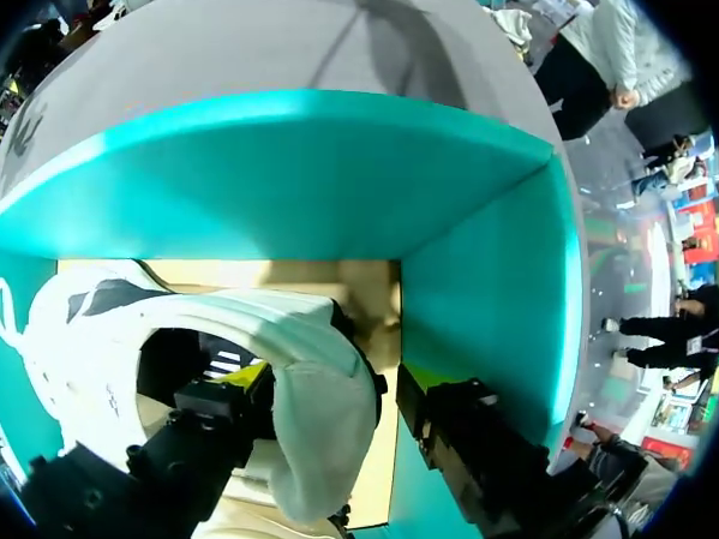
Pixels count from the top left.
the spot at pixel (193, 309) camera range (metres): 0.080
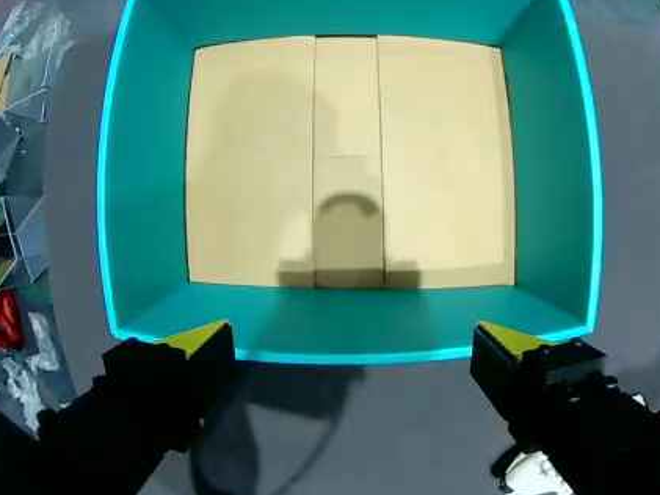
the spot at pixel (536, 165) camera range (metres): 0.257
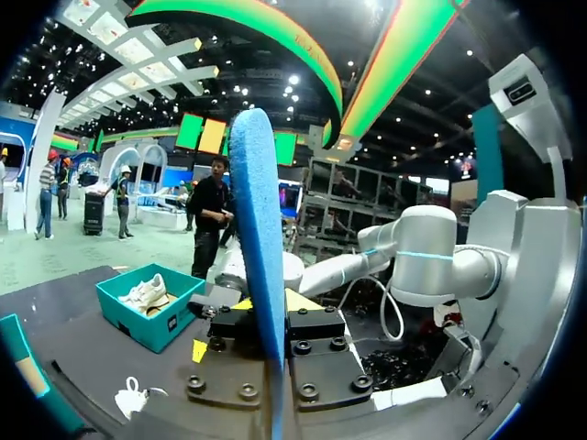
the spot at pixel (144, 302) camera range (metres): 0.526
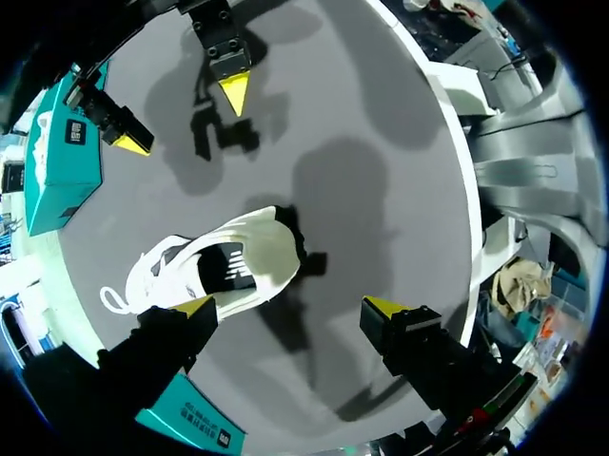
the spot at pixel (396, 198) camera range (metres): 0.247
